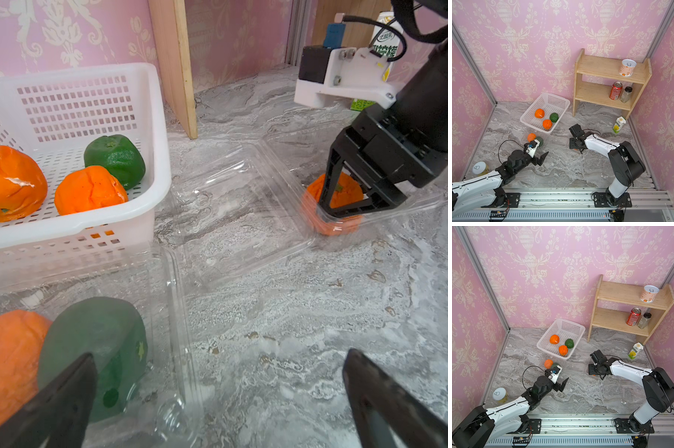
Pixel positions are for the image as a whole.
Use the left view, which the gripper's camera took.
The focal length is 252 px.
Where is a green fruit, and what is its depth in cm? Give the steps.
Position in the image: (98, 341)
Endpoints: (51, 324), (139, 382)
Apparent span = √((139 − 51)² + (382 − 324)²) = 105 px
Physical span ≈ 6.7 cm
Distance = focal length × physical span ÷ apparent span = 252 × 6.7 ÷ 105 = 16.1 cm
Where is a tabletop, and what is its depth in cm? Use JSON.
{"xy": [370, 310], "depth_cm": 22.6}
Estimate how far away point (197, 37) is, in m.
0.566
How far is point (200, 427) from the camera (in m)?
0.175
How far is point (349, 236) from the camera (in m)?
0.285
